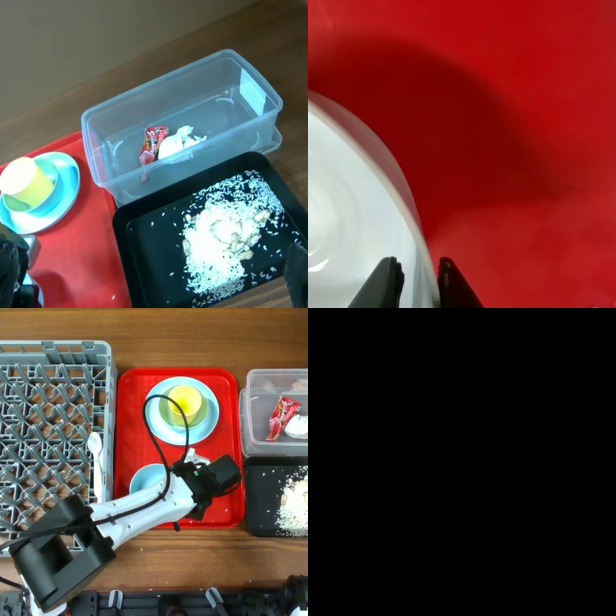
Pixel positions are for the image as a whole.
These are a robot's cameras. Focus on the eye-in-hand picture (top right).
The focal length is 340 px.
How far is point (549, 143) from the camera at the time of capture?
4.43 inches

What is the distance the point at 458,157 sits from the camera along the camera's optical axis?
114 mm

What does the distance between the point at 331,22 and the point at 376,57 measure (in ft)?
0.058

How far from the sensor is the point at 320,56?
105mm

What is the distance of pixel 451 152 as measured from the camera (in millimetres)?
113

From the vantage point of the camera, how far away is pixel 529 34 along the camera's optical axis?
104mm

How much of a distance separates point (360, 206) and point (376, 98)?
0.124ft

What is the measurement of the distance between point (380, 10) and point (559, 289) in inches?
4.45

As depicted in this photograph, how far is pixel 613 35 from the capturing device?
4.11 inches

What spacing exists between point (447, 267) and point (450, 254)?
0.130 feet

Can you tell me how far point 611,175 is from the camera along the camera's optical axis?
0.378 ft

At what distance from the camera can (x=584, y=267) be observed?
123 mm

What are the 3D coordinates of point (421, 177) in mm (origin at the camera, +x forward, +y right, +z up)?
(115, -14, -8)

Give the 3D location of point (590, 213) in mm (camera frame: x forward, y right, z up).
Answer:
(119, 42, -20)

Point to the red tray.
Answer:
(555, 102)
